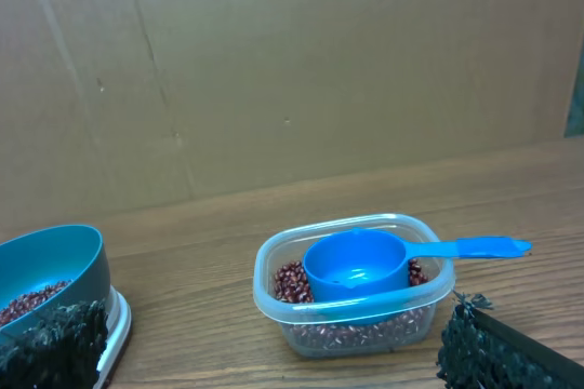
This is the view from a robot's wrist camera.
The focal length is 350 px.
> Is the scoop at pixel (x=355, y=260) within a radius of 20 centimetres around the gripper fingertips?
nope
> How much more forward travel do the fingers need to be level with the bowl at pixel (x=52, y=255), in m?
0.251 metres
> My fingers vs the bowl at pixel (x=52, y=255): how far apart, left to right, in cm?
25.5 centimetres left
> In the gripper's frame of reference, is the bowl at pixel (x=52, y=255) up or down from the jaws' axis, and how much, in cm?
15.4 centimetres down
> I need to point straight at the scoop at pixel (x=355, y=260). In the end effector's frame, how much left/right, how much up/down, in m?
0.071 metres right, 0.128 metres down
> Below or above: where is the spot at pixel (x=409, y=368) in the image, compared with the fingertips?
below
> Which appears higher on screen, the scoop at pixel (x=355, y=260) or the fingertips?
the scoop at pixel (x=355, y=260)
